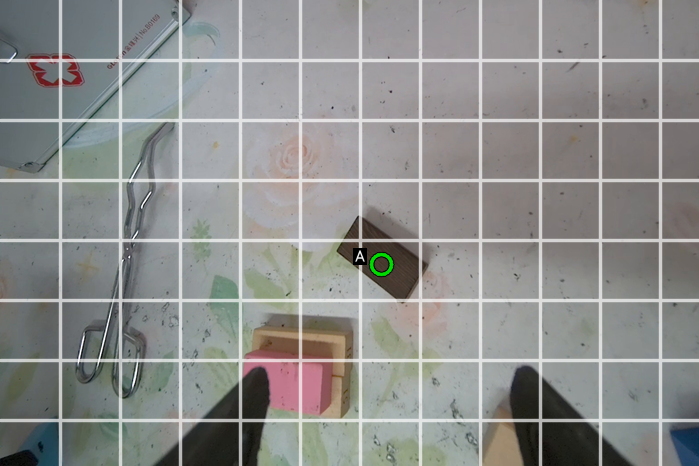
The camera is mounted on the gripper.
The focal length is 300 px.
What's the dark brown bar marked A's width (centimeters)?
3.0 cm.
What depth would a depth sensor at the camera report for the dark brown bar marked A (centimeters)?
20.9 cm.
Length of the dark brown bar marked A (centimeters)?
6.0 cm.
